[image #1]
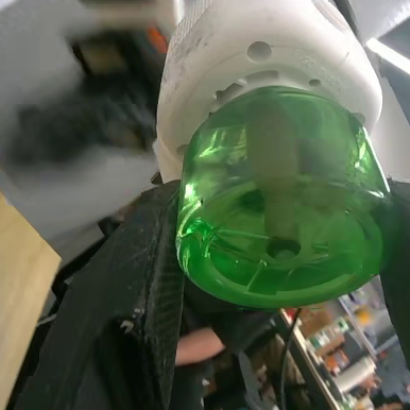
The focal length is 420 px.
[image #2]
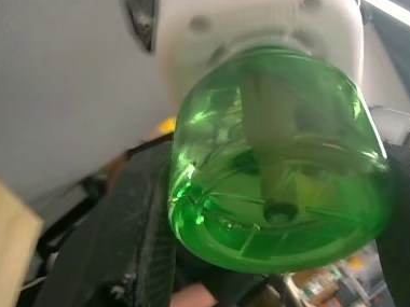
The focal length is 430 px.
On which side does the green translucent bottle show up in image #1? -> right
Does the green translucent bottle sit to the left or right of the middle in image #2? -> right
